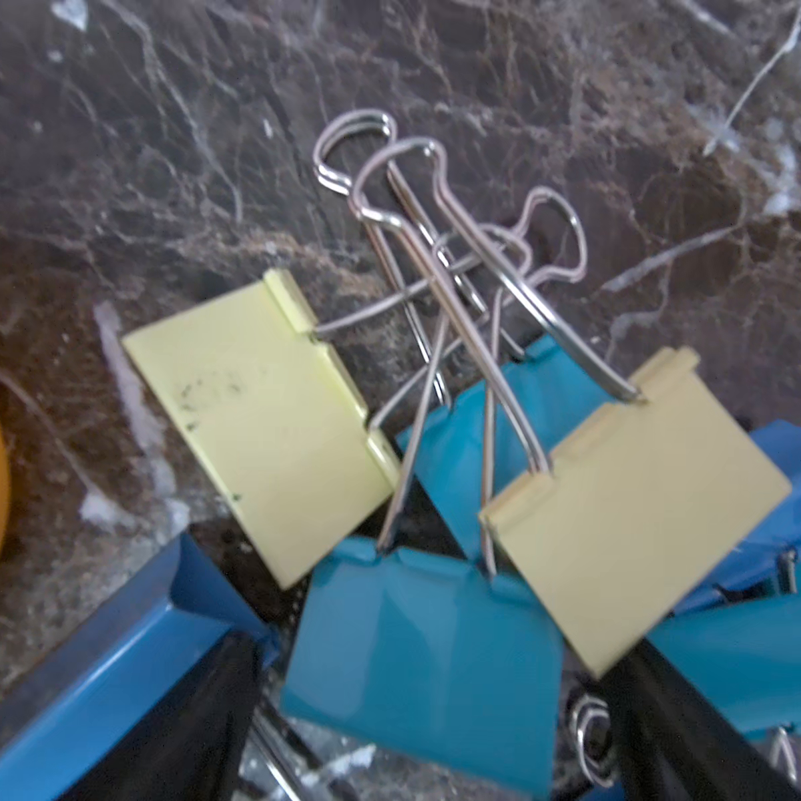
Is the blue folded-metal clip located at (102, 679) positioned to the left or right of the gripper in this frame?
left
